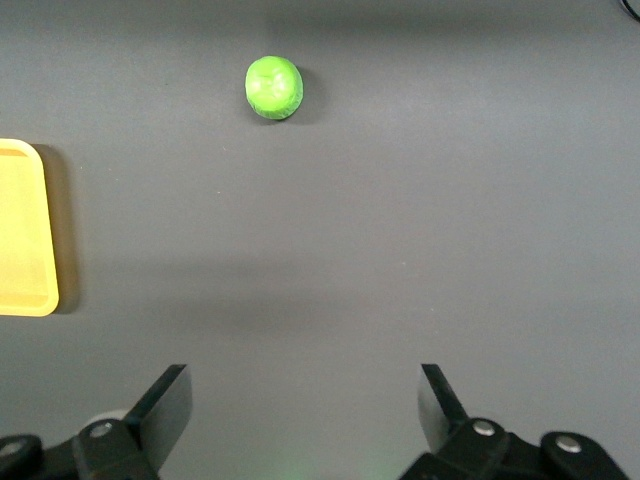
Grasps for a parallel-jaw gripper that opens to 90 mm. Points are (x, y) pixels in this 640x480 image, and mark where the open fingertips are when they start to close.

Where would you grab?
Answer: [[250, 114], [299, 61]]

